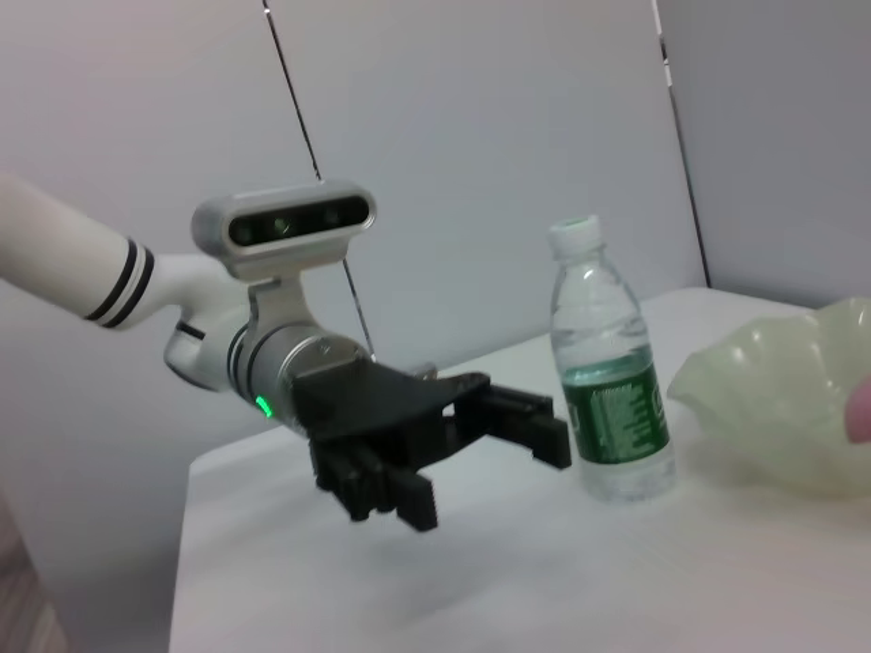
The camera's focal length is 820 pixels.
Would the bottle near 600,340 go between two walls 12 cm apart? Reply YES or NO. YES
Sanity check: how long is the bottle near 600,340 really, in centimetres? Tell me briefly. Probably 17.9 cm.
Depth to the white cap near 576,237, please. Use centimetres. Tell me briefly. The camera is 48.7 cm from the white cap near 576,237.
